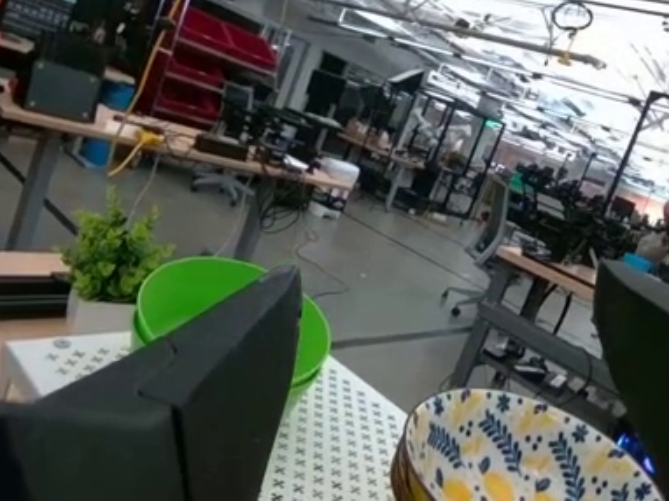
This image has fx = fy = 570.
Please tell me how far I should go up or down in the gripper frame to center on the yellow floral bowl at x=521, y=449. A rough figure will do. Jog 18 cm down.
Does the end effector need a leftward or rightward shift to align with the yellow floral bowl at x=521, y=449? I'd say right.
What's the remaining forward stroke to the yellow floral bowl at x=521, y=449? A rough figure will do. Something like 14 cm.
